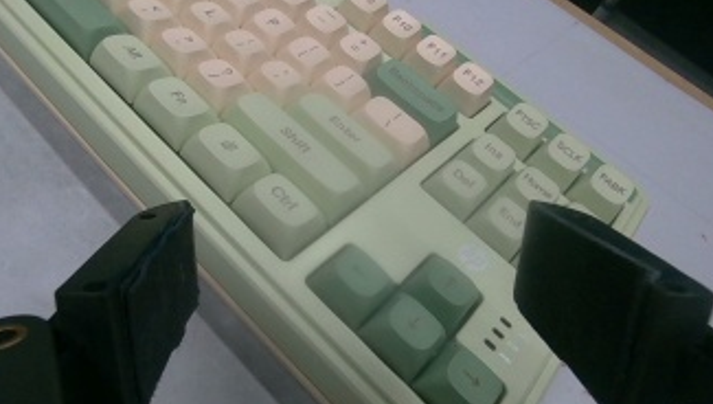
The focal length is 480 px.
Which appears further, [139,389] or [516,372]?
[516,372]

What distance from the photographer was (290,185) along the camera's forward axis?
5.35 inches

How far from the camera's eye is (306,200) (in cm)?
13.5

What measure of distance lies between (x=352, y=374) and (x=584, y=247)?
63 millimetres

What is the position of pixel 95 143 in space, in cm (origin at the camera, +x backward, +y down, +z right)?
(-14.3, -1.8, -8.1)

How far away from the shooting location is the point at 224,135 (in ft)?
0.46

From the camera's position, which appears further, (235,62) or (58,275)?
(235,62)

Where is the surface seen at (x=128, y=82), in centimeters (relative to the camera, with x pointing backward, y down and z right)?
(-14.3, -3.7, -7.0)

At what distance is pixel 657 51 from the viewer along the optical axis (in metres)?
1.47

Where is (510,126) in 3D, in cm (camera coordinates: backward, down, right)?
(-18.6, -2.8, 5.7)

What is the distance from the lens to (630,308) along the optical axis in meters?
0.07

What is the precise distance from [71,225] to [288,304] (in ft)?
0.23

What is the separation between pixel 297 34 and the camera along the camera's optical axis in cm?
18.4

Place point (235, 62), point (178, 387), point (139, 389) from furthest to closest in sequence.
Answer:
point (235, 62) > point (178, 387) > point (139, 389)

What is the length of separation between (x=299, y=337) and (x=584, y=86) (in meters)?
0.28

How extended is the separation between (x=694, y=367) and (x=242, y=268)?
96mm

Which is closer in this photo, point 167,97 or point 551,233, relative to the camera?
point 551,233

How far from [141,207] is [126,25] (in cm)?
6.6

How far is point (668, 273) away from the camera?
0.07m

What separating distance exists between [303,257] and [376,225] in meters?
0.03

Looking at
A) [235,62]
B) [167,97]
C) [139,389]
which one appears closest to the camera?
[139,389]

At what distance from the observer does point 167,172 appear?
13.3cm

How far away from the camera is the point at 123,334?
6.3cm
